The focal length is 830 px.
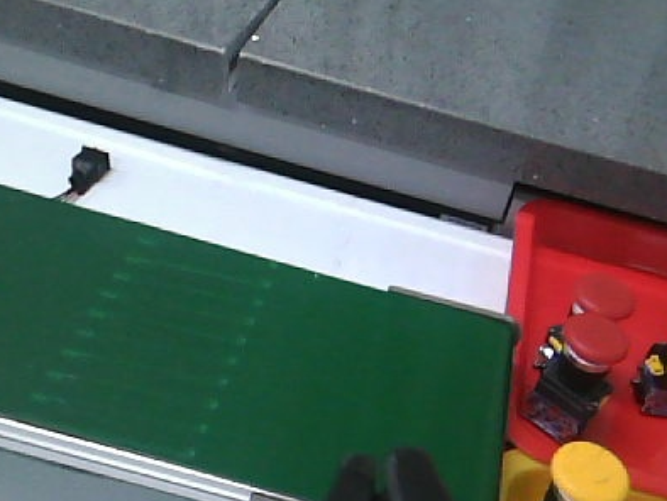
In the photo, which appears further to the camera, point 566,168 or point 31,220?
point 566,168

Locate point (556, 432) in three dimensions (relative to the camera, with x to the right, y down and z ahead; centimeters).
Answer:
(13.3, 10.9, 48.9)

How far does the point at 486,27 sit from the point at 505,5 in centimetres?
5.8

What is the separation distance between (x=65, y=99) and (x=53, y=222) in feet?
0.773

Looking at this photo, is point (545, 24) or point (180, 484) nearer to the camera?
point (180, 484)

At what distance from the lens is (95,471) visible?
0.381m

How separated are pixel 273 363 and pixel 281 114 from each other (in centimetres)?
27.2

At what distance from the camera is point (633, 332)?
1.898 ft

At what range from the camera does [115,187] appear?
62.6 cm

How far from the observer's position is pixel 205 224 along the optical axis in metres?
0.607

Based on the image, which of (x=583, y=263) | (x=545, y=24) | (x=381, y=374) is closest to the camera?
(x=381, y=374)

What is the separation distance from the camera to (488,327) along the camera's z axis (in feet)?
1.524

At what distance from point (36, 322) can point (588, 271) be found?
1.301 feet

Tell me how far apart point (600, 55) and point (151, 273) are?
0.442 meters

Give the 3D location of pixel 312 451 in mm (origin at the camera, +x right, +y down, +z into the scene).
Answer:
(-10, 93, 384)

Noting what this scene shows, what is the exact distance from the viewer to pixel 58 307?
0.430m

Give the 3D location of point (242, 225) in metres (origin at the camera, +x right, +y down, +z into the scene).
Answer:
(-0.066, -0.018, 0.613)

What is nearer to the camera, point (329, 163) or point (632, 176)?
point (632, 176)

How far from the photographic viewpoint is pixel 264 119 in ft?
2.121

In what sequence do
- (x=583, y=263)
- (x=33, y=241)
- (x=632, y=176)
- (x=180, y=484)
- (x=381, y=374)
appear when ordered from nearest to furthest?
(x=180, y=484), (x=381, y=374), (x=33, y=241), (x=632, y=176), (x=583, y=263)

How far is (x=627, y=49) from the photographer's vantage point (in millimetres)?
721

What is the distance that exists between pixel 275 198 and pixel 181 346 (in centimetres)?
24.0

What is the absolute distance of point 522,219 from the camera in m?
0.614
